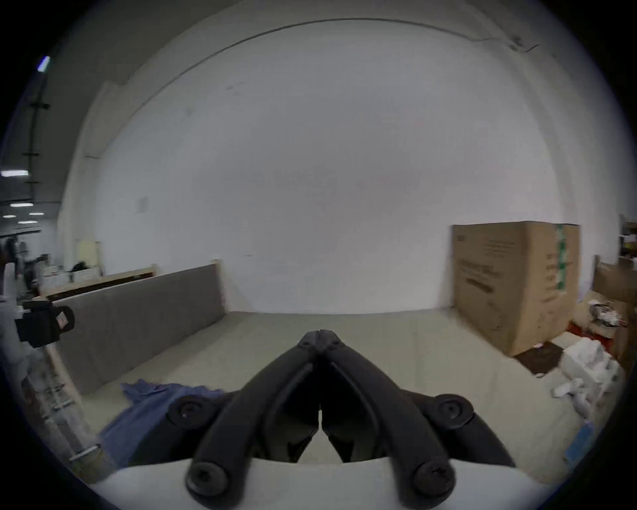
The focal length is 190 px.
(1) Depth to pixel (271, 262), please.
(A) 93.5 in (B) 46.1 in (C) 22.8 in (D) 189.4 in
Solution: B
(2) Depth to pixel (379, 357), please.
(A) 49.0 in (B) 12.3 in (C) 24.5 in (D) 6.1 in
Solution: C
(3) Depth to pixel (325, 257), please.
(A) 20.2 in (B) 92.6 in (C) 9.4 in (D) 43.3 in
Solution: D
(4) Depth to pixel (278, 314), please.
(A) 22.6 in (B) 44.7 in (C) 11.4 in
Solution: B
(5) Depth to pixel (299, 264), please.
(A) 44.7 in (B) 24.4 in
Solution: A
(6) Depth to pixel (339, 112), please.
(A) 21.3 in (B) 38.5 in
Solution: B
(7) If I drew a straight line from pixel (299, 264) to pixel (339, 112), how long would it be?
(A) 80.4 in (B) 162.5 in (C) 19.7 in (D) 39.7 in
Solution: D
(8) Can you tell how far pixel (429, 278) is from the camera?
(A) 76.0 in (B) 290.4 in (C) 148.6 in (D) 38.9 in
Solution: D
